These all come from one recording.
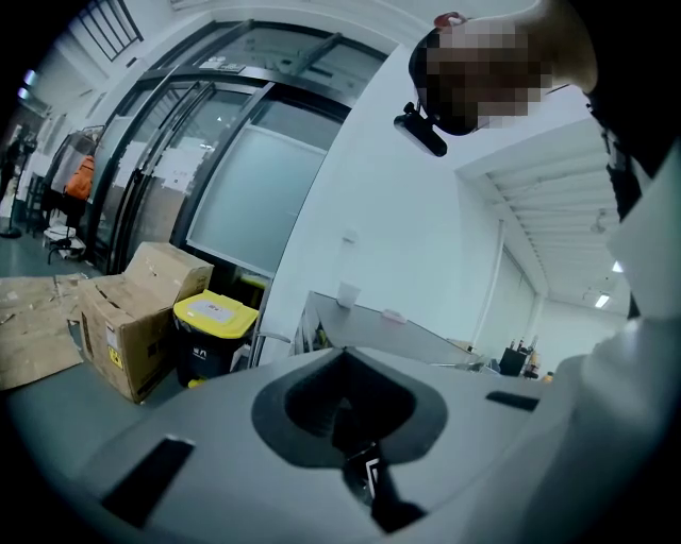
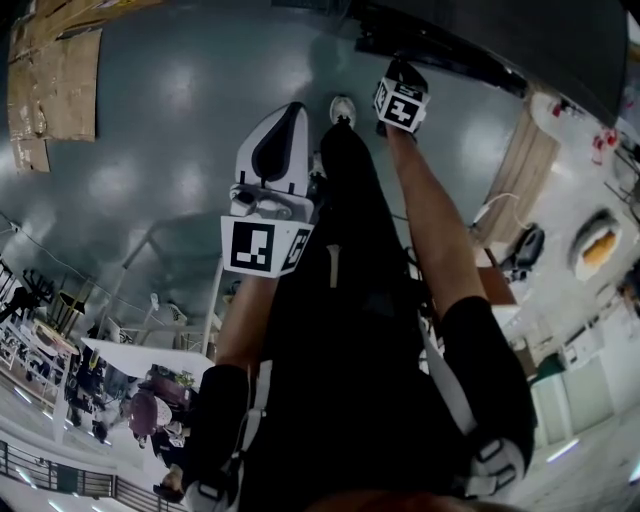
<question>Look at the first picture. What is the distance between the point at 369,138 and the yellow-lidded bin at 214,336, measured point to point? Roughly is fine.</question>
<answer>Estimated: 1614 millimeters.</answer>
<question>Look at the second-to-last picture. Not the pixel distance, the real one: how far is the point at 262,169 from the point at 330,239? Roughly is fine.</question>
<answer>It's about 898 millimeters.</answer>
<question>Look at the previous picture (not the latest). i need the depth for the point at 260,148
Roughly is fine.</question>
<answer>About 1127 millimeters.</answer>
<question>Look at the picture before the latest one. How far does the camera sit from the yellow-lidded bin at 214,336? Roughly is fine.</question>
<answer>It's 592 millimeters away.</answer>
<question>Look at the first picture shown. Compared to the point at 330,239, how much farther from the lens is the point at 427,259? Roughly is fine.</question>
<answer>Roughly 214 millimeters farther from the camera.</answer>
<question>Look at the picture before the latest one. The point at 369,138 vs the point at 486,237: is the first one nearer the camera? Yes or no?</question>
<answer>Yes.</answer>
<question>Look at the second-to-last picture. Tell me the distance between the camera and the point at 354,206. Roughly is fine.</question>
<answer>I'd estimate 1058 millimeters.</answer>
